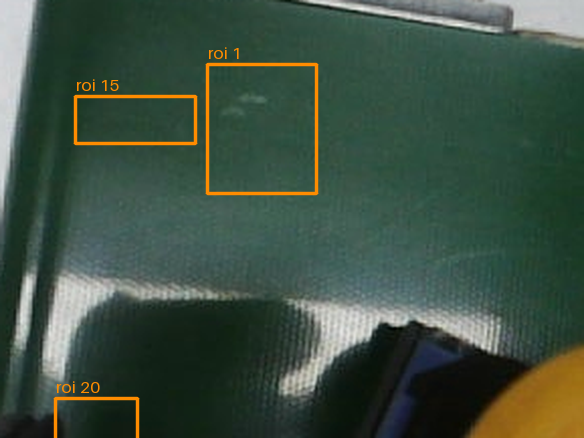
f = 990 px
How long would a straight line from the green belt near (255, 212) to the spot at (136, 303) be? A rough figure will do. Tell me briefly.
Estimated: 2cm.
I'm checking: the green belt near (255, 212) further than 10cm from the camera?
Yes.
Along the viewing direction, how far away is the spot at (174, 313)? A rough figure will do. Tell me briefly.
About 16cm.
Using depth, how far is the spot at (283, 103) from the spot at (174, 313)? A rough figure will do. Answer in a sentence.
I get 4cm.
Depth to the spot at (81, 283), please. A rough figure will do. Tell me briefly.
Roughly 16cm.
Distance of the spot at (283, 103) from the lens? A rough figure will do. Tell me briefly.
Roughly 16cm from the viewpoint.
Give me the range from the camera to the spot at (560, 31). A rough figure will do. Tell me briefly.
Close to 24cm.
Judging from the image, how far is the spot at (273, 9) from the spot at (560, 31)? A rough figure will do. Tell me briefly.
11cm
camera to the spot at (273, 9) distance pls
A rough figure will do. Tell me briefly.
Depth: 17cm.
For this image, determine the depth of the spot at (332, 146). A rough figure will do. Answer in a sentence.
The depth is 16cm.
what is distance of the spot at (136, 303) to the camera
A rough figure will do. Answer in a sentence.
I'd say 16cm.
